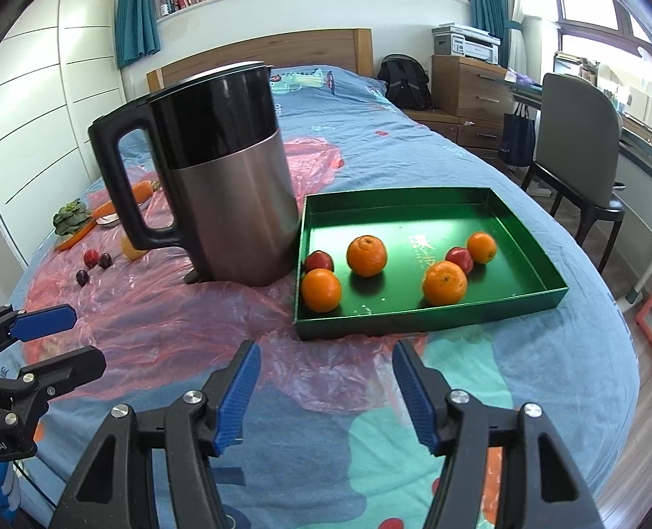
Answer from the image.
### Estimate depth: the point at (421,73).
136.1 centimeters.

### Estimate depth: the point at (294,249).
31.1 centimeters.

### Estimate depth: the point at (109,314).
27.3 centimeters.

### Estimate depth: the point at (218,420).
6.6 centimeters.

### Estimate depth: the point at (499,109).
127.6 centimeters.

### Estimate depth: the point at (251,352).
10.6 centimeters.

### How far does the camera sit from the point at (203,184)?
21.4 centimeters.

